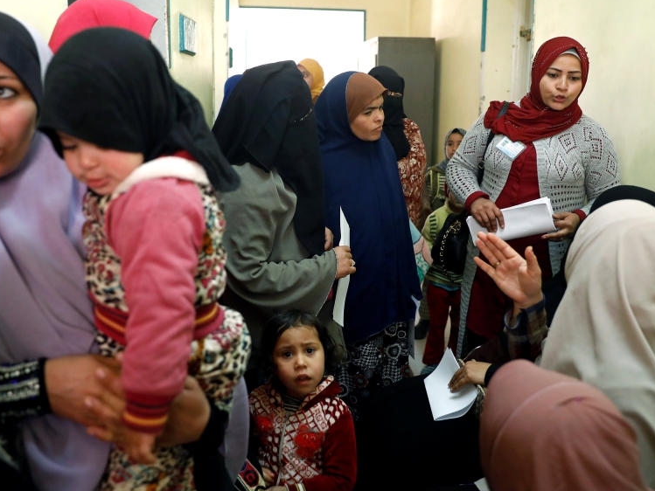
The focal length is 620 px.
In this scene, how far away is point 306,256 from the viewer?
6.70 ft

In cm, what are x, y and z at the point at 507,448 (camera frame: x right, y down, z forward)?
(29, 32, 100)

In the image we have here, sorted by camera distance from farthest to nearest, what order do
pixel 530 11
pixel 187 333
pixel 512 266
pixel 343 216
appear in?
1. pixel 530 11
2. pixel 343 216
3. pixel 512 266
4. pixel 187 333

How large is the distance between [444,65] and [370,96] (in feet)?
15.9

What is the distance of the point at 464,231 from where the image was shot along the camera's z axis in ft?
9.47

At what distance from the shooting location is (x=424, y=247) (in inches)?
137

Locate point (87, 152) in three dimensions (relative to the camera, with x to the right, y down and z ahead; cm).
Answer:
(-34, -13, 87)

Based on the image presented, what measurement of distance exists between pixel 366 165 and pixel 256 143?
71 cm

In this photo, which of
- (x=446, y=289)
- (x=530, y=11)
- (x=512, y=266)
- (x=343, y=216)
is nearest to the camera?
(x=512, y=266)

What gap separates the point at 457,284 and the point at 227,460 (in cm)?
228

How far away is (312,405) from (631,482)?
3.43ft

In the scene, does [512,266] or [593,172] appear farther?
[593,172]

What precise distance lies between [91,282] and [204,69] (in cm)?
426

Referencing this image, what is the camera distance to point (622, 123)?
286 cm

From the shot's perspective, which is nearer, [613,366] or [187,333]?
[187,333]

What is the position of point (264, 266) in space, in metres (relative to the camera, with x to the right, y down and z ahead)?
(-0.19, 0.06, 1.85)

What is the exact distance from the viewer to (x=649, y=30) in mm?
2651

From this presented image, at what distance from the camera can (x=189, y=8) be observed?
13.6ft

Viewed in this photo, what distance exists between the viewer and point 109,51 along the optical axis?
86 centimetres

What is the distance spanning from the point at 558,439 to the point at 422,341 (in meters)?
3.41

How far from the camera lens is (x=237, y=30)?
8.64 m

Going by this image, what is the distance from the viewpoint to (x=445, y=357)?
204 centimetres

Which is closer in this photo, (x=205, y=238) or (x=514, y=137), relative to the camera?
(x=205, y=238)
